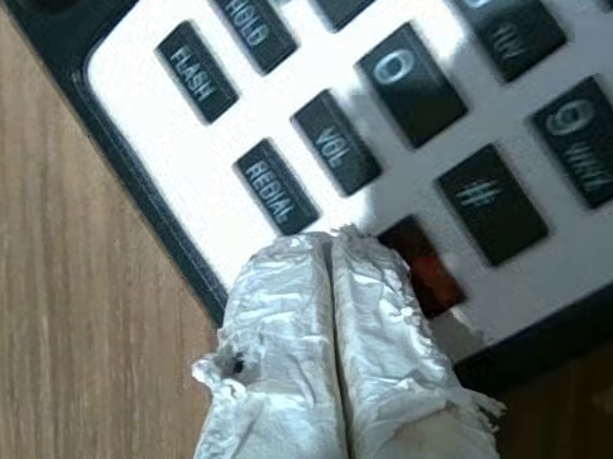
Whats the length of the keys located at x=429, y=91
~14 mm
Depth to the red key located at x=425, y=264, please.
~116 mm
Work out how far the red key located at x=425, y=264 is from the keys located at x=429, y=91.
~24 mm
